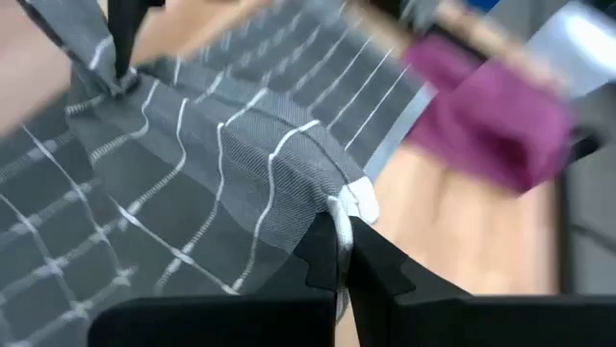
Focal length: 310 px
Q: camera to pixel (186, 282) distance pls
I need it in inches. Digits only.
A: 8.8
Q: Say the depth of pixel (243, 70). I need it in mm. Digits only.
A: 360
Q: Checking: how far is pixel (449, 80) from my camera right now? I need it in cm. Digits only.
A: 46.7
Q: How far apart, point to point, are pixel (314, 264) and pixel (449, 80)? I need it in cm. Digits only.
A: 47.9
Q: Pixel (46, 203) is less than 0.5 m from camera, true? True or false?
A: true
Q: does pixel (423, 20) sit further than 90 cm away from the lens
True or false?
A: false
